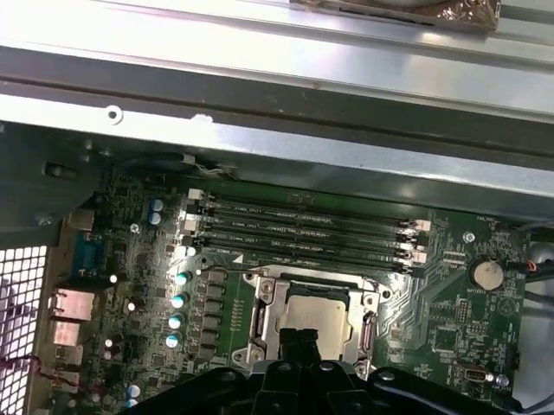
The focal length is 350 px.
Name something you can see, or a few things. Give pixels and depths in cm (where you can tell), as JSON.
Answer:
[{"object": "thin wire lever", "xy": [241, 271]}, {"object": "cpu", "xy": [318, 313], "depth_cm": 22.6}]

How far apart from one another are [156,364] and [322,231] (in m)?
0.144

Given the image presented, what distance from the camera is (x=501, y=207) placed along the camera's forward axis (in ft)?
0.640

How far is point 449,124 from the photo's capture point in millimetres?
87

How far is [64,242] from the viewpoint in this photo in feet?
0.688

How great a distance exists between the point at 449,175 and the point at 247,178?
0.508 ft

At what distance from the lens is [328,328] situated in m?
0.225

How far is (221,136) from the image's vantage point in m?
0.087

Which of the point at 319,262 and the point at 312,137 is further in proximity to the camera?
the point at 319,262

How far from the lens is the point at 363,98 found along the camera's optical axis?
0.283 feet

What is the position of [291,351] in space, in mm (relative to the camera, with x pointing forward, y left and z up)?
(135, -6, -55)

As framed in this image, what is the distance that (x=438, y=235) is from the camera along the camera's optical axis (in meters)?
0.236

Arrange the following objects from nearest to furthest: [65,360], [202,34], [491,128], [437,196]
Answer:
1. [491,128]
2. [437,196]
3. [65,360]
4. [202,34]

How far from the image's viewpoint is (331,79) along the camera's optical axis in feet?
0.868

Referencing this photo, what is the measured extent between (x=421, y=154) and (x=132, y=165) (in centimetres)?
18.8

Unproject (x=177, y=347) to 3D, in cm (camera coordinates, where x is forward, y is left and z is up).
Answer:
(23.2, 6.6, -9.2)

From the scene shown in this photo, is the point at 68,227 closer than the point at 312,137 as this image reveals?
No

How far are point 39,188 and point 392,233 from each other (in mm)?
202
